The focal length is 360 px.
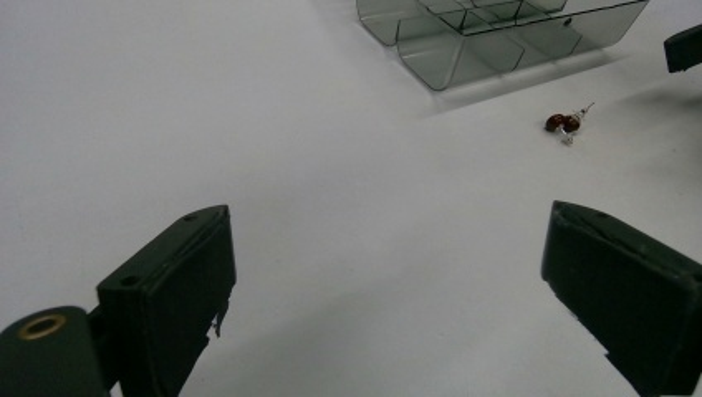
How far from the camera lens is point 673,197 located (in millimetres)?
198

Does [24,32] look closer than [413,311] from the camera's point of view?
No

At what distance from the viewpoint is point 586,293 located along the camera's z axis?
0.07m

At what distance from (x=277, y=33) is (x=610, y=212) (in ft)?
0.82

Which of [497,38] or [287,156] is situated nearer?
[287,156]

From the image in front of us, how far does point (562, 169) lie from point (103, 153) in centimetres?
25.0

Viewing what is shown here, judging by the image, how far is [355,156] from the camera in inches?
7.78

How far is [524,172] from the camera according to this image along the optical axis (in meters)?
0.20

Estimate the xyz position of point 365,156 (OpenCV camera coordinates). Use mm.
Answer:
(8, -23, 198)

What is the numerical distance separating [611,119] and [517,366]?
194 mm

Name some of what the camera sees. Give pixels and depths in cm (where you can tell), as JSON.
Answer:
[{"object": "clear compartment box", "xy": [487, 32]}, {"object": "silver pin", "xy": [567, 123], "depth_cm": 22.4}]

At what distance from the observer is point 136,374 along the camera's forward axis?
0.203 feet

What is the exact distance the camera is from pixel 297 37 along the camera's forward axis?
27.1 centimetres

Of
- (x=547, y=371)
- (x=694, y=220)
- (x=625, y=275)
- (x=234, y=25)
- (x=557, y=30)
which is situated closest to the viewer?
(x=625, y=275)

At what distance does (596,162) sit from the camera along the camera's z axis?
21.1 cm

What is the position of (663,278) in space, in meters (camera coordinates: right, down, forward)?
(0.051, 0.013, 0.058)

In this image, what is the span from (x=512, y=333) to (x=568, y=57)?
244mm

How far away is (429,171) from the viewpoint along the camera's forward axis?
0.20 m
